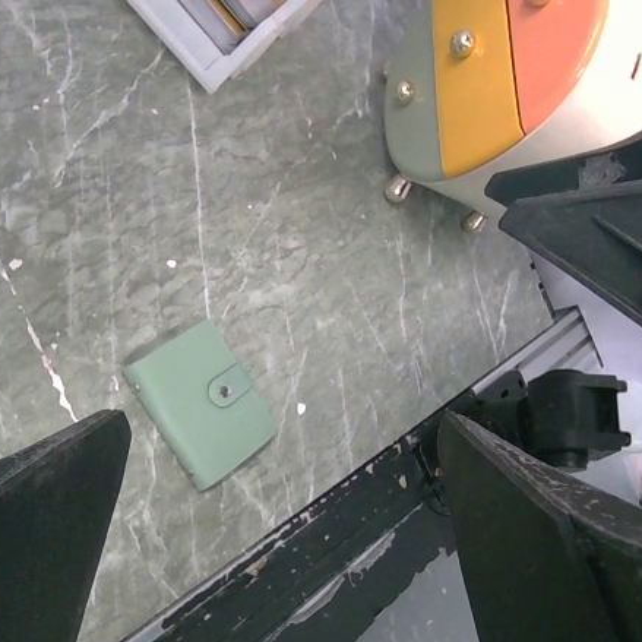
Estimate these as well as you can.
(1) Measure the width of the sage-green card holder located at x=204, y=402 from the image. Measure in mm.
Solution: 79 mm or so.
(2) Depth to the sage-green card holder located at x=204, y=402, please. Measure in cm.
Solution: Maybe 42 cm.
